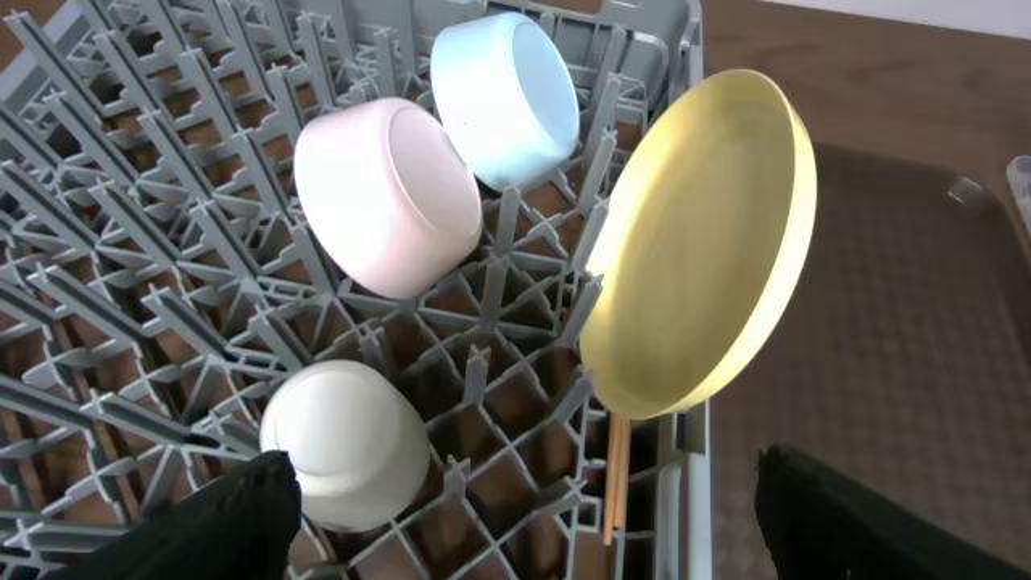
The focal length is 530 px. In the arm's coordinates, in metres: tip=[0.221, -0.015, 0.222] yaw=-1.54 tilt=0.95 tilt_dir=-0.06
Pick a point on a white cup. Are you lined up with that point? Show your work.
White cup: pixel (347, 443)
Going straight down, the gripper lands at: (463, 537)
Error right in the picture ~ -0.053 m
Error up in the picture ~ 0.029 m
Picture right, in the arm's axes = (cos(yaw), sin(yaw)) = (cos(-1.54), sin(-1.54)) = (0.031, -1.000)
Picture up, in the arm's axes = (-sin(yaw), cos(yaw)) = (1.000, 0.031)
Move = error right * picture right + error up * picture up = -0.053 * (0.031, -1.000) + 0.029 * (1.000, 0.031) = (0.027, 0.054) m
Target = tip + move = (0.221, -0.015) + (0.027, 0.054) = (0.248, 0.039) m
Distance to move = sqrt(0.027**2 + 0.054**2) = 0.060 m
Lined up (within 0.02 m)? 0.060 >= 0.02, so no
